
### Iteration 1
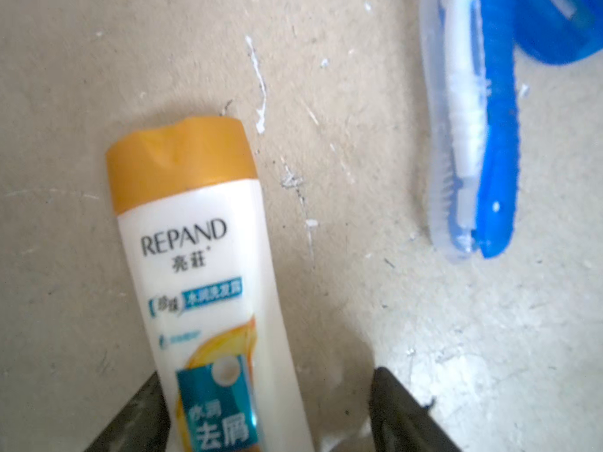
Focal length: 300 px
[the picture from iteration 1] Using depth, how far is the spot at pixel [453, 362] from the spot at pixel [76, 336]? 5.0 inches.

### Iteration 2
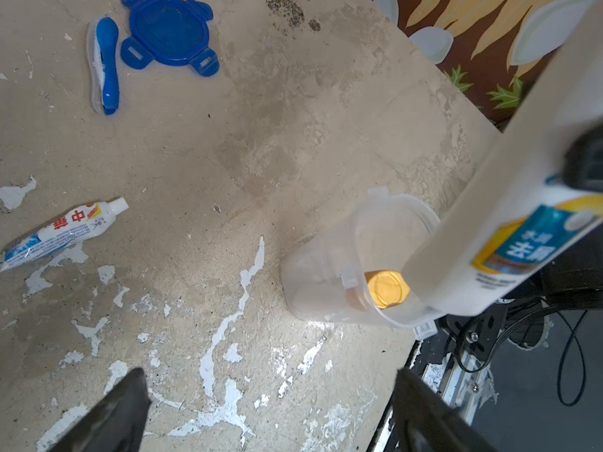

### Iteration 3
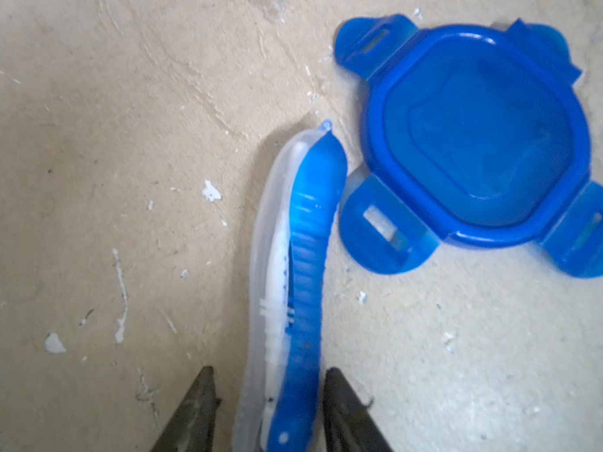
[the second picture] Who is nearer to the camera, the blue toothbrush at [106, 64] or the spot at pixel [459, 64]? The blue toothbrush at [106, 64].

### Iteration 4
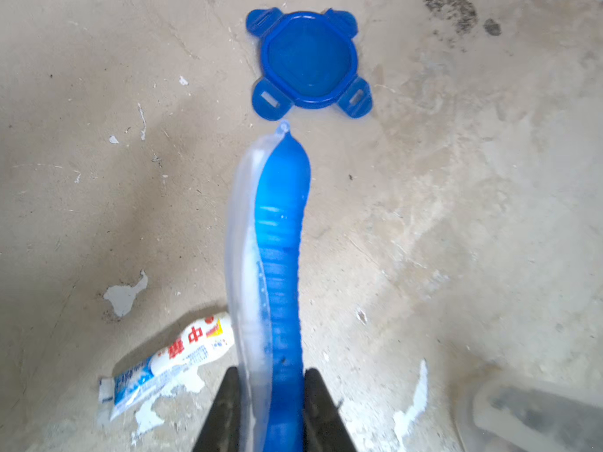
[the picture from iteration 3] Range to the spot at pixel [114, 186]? 4.1 inches.
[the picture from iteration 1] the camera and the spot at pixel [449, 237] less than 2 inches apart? No.
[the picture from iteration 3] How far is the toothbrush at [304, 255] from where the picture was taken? 3.8 inches.
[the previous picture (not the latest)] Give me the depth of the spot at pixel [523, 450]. 4.3 inches.
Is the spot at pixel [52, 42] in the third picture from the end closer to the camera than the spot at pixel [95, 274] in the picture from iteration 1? No.
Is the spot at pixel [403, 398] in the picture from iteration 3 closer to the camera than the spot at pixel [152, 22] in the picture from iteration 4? Yes.
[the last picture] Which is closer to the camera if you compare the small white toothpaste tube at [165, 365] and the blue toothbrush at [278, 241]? The blue toothbrush.
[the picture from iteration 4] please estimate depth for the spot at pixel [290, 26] 10.2 inches.
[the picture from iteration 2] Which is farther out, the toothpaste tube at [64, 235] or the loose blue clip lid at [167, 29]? The loose blue clip lid.
